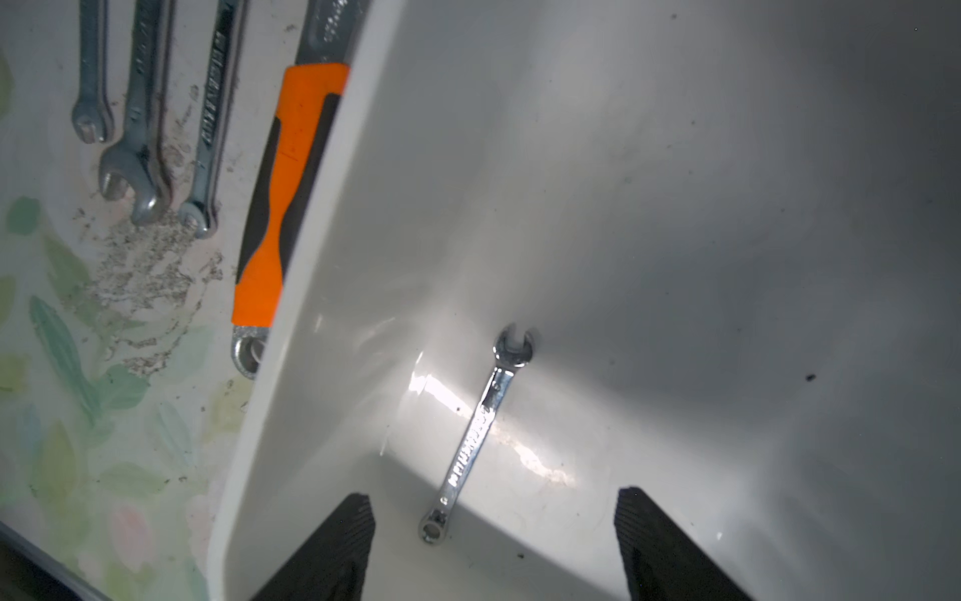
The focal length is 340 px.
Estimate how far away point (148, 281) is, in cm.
15.9
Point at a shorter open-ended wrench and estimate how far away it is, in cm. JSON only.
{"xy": [512, 357], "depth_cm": 12.7}
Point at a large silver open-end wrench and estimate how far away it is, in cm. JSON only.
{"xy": [131, 168], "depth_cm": 14.5}
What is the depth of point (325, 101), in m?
0.119
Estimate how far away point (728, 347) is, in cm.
11.6
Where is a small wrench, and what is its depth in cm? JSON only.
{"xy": [91, 117], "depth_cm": 14.8}
